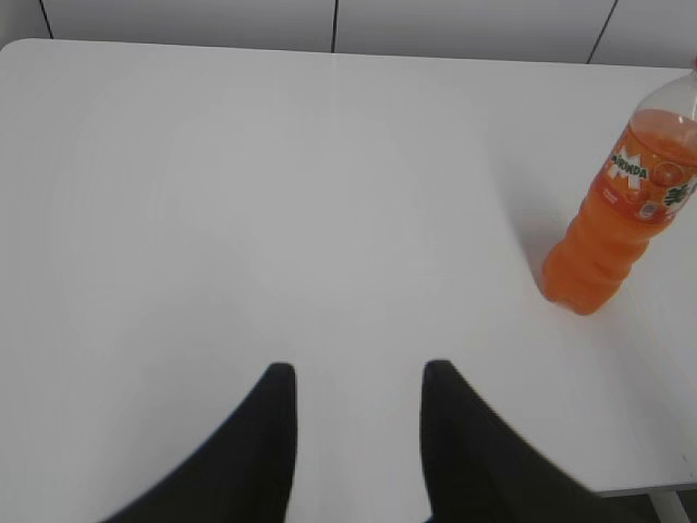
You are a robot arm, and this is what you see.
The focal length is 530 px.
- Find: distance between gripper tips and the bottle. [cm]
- 32 cm
